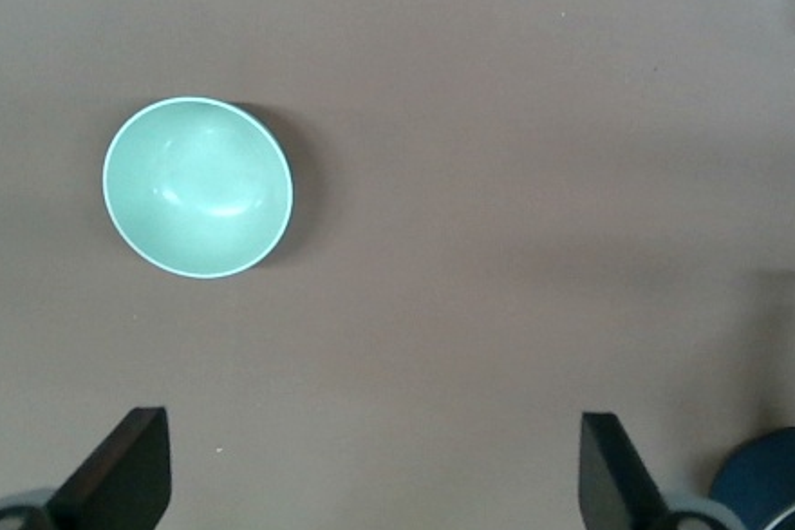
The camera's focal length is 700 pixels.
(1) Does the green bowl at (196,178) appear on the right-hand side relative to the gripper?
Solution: no
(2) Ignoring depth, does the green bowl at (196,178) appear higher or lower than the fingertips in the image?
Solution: The green bowl at (196,178) is higher in the image.
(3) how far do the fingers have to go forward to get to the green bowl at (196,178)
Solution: Around 39.1 centimeters to go.
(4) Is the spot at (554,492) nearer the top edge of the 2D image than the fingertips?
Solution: No.
